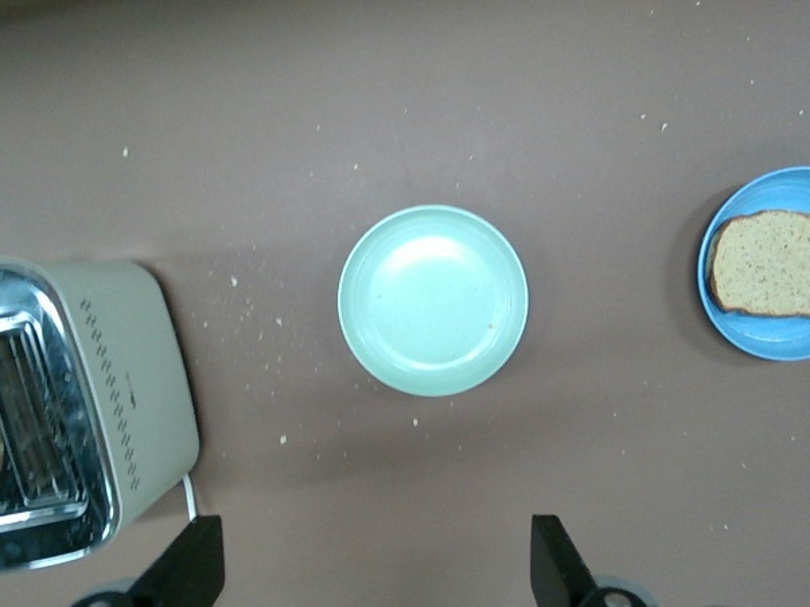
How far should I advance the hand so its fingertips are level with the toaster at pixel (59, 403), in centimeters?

23.7 centimeters

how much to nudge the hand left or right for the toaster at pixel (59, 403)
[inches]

left: 10.4 inches

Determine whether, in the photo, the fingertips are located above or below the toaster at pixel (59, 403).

below

